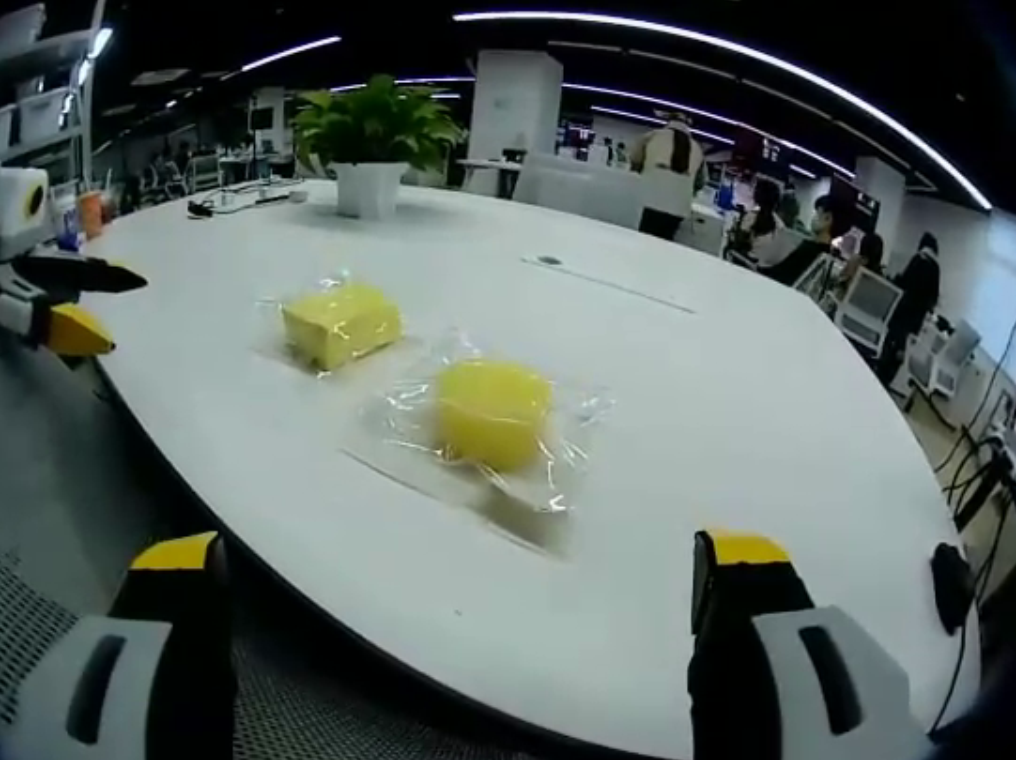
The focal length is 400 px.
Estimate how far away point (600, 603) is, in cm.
16.8
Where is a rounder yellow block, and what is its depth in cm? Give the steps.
Pixel: (492, 404)
Endpoints: (440, 415), (547, 415)
Apparent size = 547 − 440 = 107 px
True size ≈ 6.5 cm
Distance from the camera = focal length × true size ÷ apparent size = 400 × 6.5 ÷ 107 = 24.3 cm
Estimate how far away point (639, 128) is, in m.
4.670
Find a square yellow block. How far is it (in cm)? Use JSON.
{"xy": [335, 325], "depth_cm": 30.9}
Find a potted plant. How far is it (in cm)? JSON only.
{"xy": [369, 132], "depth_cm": 67.8}
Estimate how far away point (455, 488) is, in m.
0.230
